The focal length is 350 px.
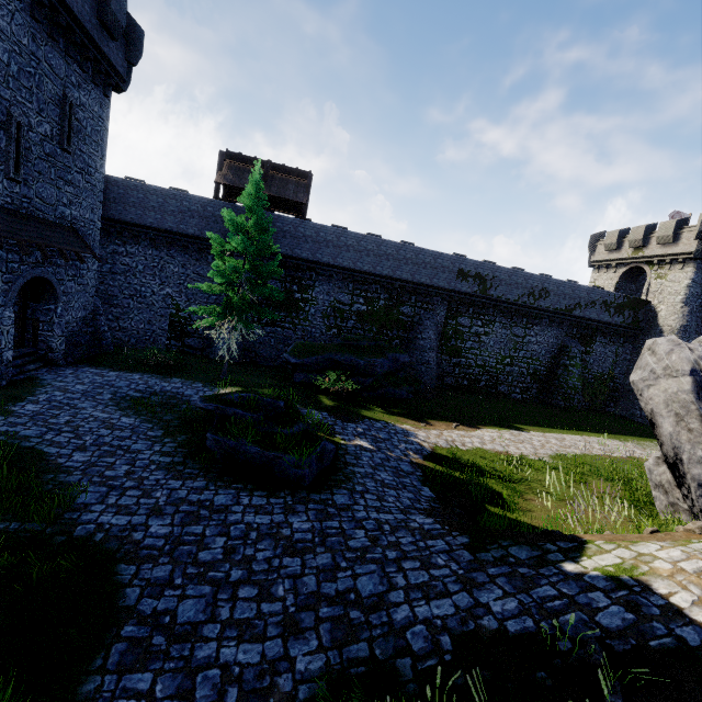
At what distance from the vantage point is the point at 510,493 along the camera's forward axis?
37.5 feet

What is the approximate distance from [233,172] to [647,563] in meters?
27.3

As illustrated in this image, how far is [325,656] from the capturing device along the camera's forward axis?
16.0 feet

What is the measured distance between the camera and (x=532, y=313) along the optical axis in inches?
1136

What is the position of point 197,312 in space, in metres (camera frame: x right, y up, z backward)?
(-7.25, 1.84, -16.62)

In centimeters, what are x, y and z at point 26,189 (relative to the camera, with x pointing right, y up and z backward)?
(-1226, 612, -1327)

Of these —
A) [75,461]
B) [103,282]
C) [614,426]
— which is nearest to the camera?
[75,461]

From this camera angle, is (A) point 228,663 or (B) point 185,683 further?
(A) point 228,663

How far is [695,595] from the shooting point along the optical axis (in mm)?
4844

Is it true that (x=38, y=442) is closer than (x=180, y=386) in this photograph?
Yes

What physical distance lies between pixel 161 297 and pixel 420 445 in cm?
1991

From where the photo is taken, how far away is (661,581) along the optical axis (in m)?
5.16

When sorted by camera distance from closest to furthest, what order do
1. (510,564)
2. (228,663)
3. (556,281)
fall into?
1. (228,663)
2. (510,564)
3. (556,281)

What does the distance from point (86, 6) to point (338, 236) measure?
15.6 metres

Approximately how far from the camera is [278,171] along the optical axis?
25453 millimetres

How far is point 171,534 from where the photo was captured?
686 centimetres

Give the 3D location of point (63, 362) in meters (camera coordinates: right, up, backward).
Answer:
(-13.83, -0.55, -16.86)

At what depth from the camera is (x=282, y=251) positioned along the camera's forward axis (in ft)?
79.9

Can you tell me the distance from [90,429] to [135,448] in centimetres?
182

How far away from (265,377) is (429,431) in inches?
407

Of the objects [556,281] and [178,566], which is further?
[556,281]

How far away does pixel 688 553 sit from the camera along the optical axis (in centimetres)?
562

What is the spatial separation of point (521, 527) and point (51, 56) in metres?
23.0
